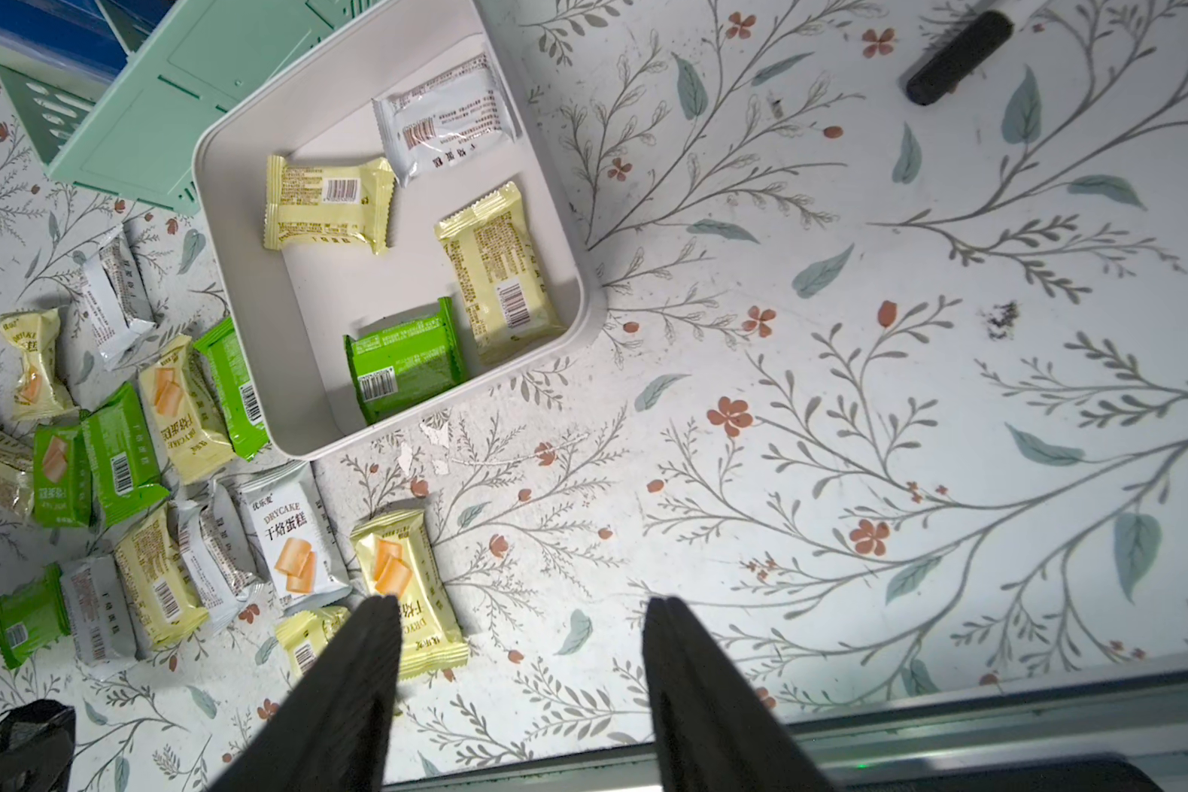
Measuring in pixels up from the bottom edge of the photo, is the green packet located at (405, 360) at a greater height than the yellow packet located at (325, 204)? no
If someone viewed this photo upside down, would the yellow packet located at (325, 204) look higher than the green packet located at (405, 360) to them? no
